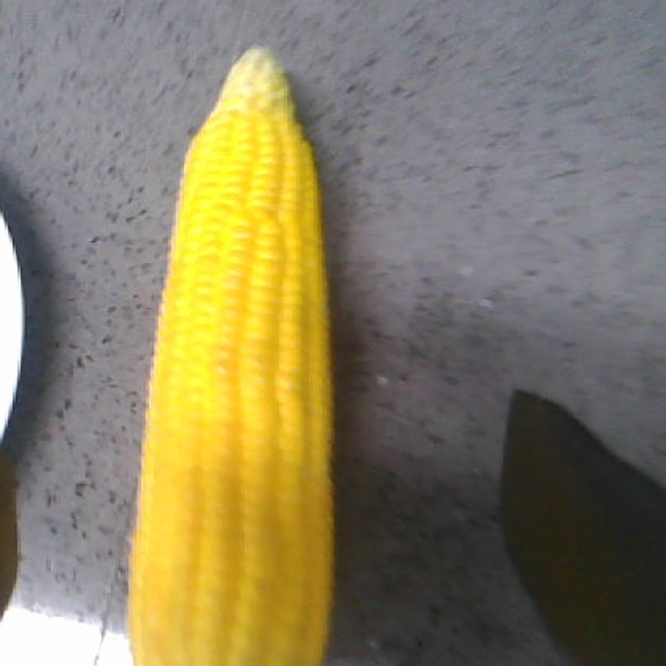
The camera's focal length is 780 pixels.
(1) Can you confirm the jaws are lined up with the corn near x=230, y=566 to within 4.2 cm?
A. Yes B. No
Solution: B
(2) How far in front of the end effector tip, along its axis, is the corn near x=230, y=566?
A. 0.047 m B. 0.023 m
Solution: A
